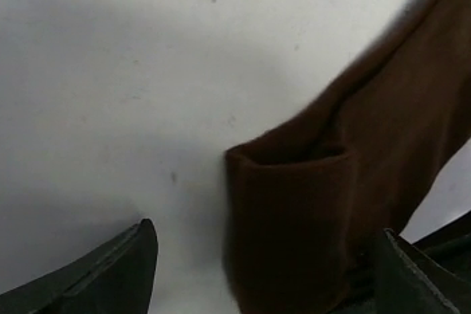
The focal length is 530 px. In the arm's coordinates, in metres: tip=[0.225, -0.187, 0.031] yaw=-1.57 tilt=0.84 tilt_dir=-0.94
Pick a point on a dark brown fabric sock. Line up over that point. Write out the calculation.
Dark brown fabric sock: pixel (346, 171)
Where the gripper would land: (213, 206)
Offset right in the image: about 0.035 m
Offset up in the image: about 0.011 m
Image right, in the arm's axes = (cos(yaw), sin(yaw)) = (cos(-1.57), sin(-1.57)) = (0.001, -1.000)
Image up, in the arm's axes = (-sin(yaw), cos(yaw)) = (1.000, 0.001)
Move = offset right * image right + offset up * image up = 0.035 * (0.001, -1.000) + 0.011 * (1.000, 0.001) = (0.011, -0.035) m
Goal = tip + move = (0.225, -0.187) + (0.011, -0.035) = (0.236, -0.222) m
Distance to move = sqrt(0.011^2 + (-0.035)^2) = 0.037 m
Lined up to begin with (within 0.02 m)? 0.037 >= 0.02, so no
